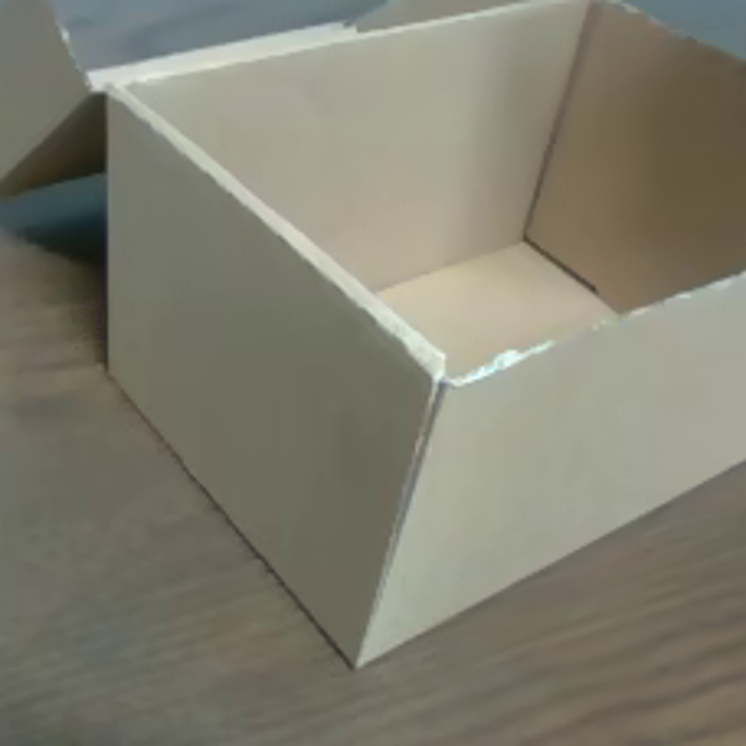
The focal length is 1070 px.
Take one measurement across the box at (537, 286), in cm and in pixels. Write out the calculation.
Physical span ~ 17.0 cm
Edge pixels: (396, 20), (654, 505)
Span in pixels = sqrt((654 - 396)**2 + (505 - 20)**2) = 549 px
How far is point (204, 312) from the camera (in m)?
0.280
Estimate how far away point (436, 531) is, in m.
0.251
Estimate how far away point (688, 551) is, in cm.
31.6
